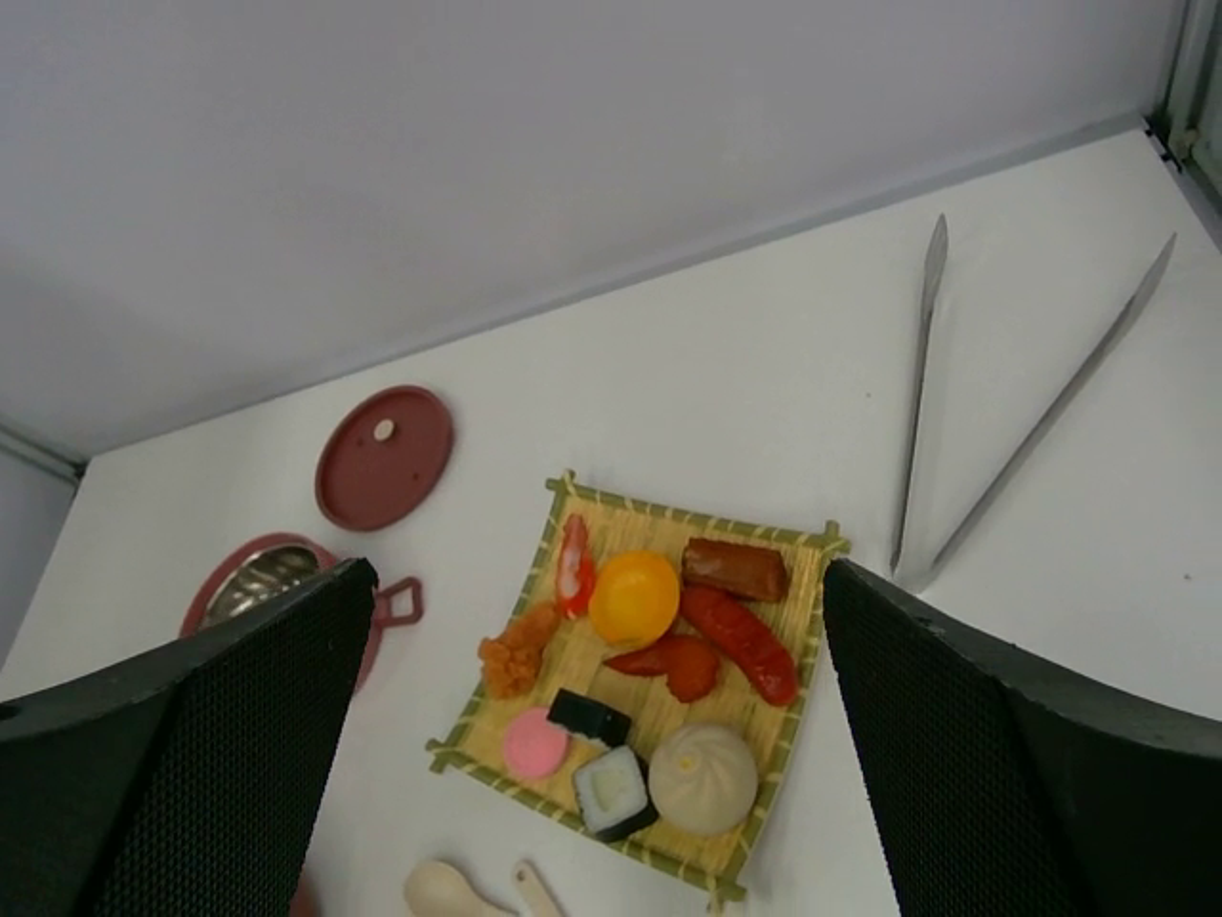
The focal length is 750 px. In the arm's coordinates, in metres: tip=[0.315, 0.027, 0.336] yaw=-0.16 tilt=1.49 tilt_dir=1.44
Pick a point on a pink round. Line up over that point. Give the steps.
Pink round: pixel (531, 746)
Going straight down, the gripper lands at: (842, 822)
Gap right in the image: about -0.180 m
Gap up in the image: about 0.055 m
Image right, in the arm's axes = (cos(yaw), sin(yaw)) = (cos(-0.16), sin(-0.16)) = (0.987, -0.159)
Image up, in the arm's axes = (-sin(yaw), cos(yaw)) = (0.159, 0.987)
Move = gap right * image right + gap up * image up = -0.180 * (0.987, -0.159) + 0.055 * (0.159, 0.987) = (-0.169, 0.083) m
Goal = tip + move = (0.315, 0.027) + (-0.169, 0.083) = (0.146, 0.110) m
Length of the move = sqrt((-0.169)^2 + 0.083^2) = 0.188 m
Lined up already (within 0.02 m)? 0.188 >= 0.02, so no
